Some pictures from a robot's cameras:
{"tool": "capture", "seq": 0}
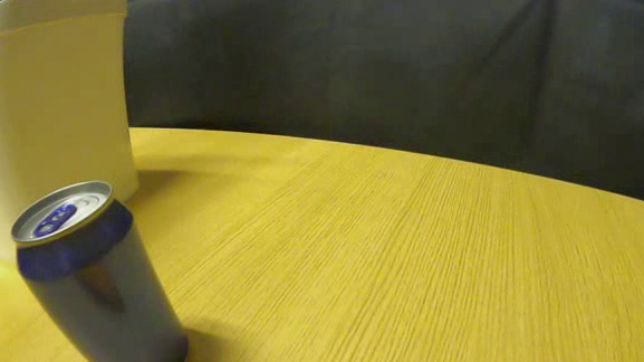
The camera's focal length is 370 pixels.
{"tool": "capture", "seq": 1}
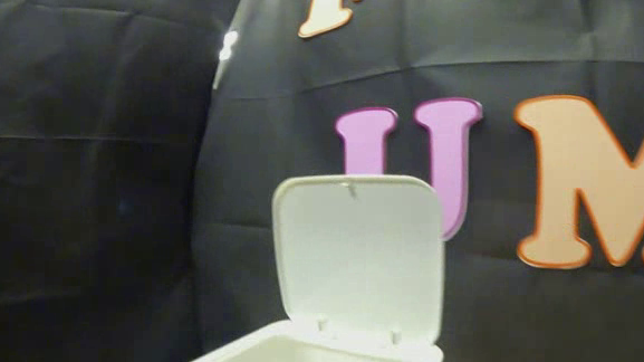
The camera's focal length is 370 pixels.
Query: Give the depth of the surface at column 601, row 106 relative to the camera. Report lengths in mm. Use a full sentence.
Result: Along the camera's viewing axis, the surface at column 601, row 106 is 441 millimeters out.
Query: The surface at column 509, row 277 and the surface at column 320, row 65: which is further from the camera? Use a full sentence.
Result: Looking at the surface at column 509, row 277 and the surface at column 320, row 65, the one further back is the surface at column 320, row 65.
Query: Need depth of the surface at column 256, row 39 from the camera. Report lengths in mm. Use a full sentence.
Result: The depth of the surface at column 256, row 39 is 1035 millimeters.
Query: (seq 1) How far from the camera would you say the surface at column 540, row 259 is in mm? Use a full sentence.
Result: The distance from the camera to the surface at column 540, row 259 is 478 millimeters.
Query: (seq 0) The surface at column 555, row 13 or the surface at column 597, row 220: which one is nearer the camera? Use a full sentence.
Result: Of the two, the surface at column 555, row 13 and the surface at column 597, row 220, the one nearest the camera is the surface at column 597, row 220.
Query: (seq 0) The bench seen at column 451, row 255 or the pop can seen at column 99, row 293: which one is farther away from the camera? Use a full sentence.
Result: Comparing the bench seen at column 451, row 255 with the pop can seen at column 99, row 293, the object at greater depth is the bench.
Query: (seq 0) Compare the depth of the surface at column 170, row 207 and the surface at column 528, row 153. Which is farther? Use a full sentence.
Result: Of the surface at column 170, row 207 and the surface at column 528, row 153, the camera is farther from the surface at column 528, row 153.
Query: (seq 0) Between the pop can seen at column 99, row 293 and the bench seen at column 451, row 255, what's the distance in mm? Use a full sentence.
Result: The Euclidean distance from the pop can seen at column 99, row 293 to the bench seen at column 451, row 255 measures 234 millimeters.
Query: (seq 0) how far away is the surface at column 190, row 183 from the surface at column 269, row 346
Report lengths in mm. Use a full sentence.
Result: A straight line from the surface at column 269, row 346 to the surface at column 190, row 183 would be 296 millimeters long.
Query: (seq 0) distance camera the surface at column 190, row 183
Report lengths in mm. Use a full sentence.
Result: The z-distance from the camera to the surface at column 190, row 183 is 428 millimeters.
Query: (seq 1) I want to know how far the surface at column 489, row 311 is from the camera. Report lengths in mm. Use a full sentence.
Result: The estimated depth of the surface at column 489, row 311 from the camera is 521 millimeters.
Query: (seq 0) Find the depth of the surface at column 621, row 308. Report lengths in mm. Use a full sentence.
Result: From where the picture was taken, the surface at column 621, row 308 is about 181 millimeters away.
